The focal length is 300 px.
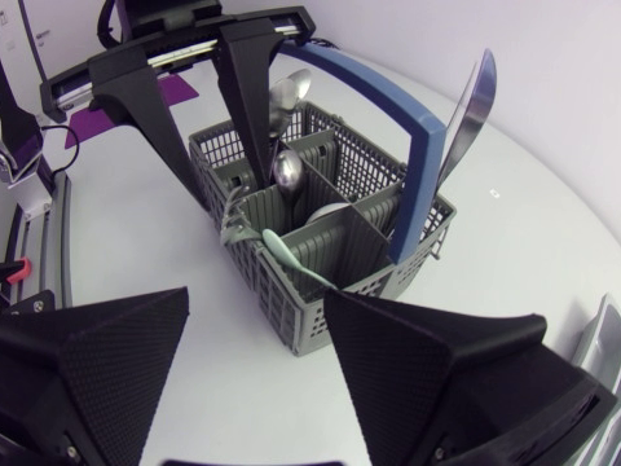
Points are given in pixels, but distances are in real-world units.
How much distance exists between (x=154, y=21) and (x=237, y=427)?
0.950ft

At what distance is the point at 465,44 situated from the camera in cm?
54.5

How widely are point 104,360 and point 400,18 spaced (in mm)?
925

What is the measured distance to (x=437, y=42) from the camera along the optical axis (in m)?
0.604

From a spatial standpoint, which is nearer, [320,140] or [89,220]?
[320,140]

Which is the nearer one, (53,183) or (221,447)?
(221,447)

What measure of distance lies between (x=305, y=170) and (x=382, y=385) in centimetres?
20.1

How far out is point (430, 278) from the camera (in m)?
0.316

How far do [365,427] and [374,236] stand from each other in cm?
13.9

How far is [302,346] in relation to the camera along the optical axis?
219mm

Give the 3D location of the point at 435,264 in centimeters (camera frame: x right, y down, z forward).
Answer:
(15.0, 3.8, 32.9)

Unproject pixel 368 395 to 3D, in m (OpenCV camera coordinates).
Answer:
(0.018, 0.046, 0.074)

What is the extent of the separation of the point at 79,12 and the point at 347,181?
108.80 inches

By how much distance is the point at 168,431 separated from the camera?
0.192 metres

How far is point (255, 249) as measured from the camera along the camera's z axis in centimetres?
18.5

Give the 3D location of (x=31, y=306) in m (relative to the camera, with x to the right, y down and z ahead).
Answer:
(-0.286, 0.085, 0.197)

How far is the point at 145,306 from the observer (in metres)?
0.073

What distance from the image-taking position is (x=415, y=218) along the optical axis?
0.153 meters

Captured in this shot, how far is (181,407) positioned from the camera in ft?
0.689

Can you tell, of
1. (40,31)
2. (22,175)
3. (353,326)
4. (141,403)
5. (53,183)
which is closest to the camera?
(141,403)

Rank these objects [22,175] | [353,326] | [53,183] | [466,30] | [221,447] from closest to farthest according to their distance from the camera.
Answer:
[353,326] < [221,447] < [22,175] < [53,183] < [466,30]

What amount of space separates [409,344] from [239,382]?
0.725ft

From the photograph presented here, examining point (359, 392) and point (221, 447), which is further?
point (221, 447)
